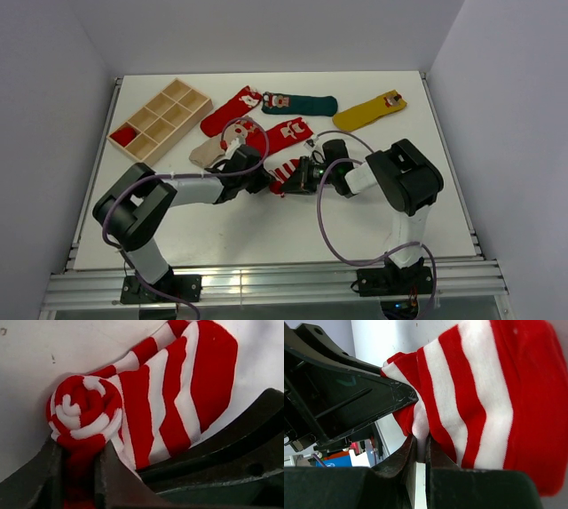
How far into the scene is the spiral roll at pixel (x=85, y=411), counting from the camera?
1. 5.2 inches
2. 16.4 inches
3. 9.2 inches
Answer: 1. 5.2 inches
